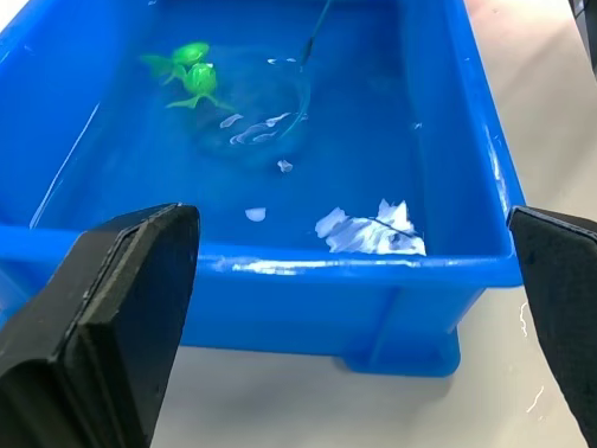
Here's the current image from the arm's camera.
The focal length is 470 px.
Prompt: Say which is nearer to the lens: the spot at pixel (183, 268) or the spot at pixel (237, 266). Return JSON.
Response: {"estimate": "spot at pixel (183, 268)"}

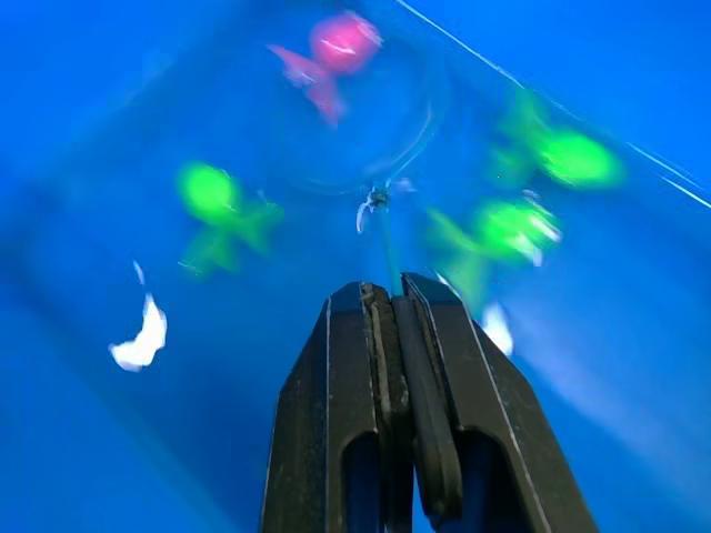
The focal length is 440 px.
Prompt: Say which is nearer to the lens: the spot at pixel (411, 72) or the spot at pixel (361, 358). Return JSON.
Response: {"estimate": "spot at pixel (361, 358)"}

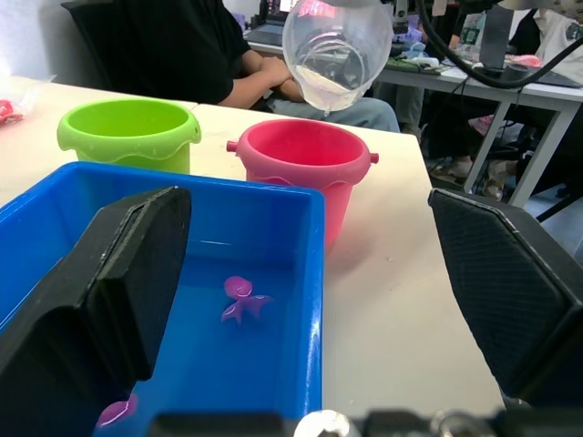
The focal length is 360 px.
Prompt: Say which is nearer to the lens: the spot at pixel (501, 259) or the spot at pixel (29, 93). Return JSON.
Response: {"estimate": "spot at pixel (501, 259)"}

